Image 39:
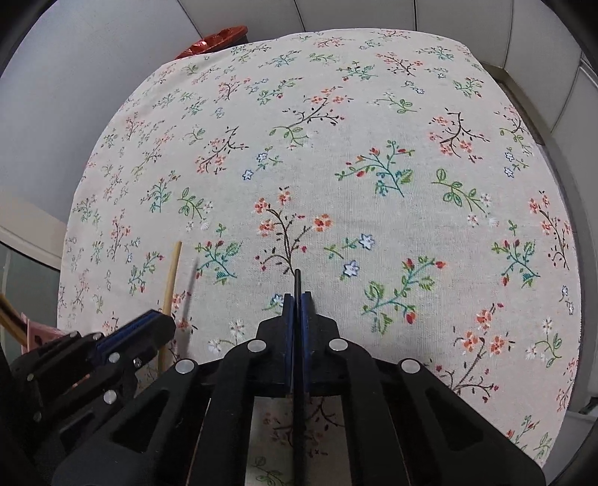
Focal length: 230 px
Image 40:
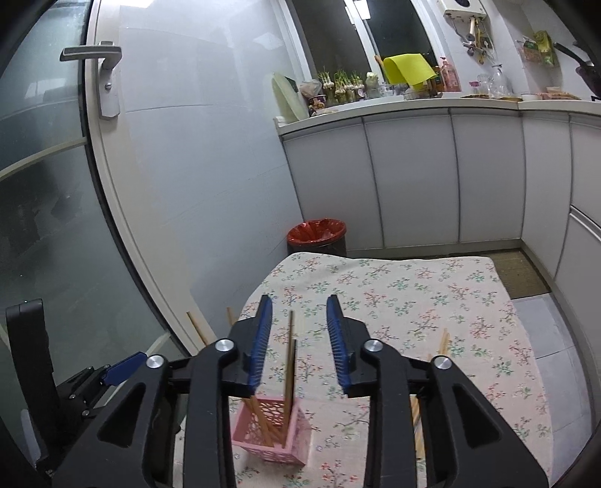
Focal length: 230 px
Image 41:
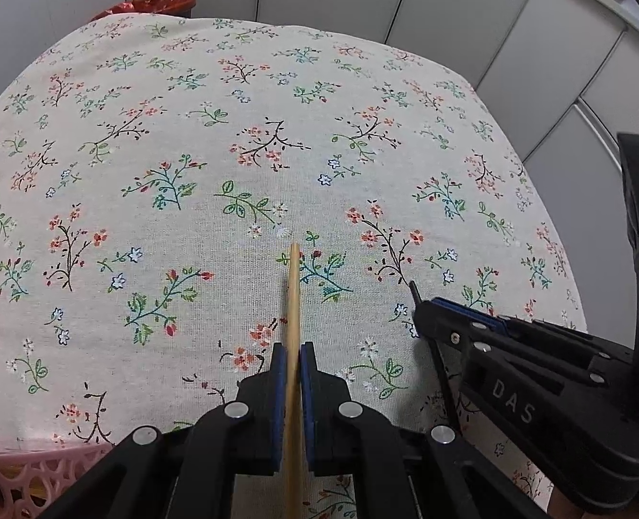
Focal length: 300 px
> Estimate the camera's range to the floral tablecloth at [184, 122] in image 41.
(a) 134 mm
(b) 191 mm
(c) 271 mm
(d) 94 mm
b
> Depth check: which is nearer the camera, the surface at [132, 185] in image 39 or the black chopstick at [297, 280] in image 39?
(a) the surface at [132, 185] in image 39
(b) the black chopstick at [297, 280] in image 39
b
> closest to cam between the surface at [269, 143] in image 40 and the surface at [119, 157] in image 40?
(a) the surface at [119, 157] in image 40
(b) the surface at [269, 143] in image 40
a
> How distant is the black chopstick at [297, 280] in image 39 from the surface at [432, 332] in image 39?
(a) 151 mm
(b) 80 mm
b
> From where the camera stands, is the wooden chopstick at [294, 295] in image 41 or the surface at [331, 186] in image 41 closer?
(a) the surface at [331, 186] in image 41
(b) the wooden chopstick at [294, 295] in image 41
b
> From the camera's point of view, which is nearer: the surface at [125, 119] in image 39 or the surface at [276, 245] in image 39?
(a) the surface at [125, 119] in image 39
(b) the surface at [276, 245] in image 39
b
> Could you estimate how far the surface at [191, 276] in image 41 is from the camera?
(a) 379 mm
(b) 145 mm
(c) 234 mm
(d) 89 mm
b
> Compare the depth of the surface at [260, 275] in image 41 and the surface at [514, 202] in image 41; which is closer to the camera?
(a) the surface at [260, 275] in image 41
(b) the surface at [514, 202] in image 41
a
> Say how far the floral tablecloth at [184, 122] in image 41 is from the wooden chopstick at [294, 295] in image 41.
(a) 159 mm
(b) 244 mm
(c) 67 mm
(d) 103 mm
a
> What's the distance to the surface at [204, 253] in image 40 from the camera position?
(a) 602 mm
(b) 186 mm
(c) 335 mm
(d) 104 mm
a
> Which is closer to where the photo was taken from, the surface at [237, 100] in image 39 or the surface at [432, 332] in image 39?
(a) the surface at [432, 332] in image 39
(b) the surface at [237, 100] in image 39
a
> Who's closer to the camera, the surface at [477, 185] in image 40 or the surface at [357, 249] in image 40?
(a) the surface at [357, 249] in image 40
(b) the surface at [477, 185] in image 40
b
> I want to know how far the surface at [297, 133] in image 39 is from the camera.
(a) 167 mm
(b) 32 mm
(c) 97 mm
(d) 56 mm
a
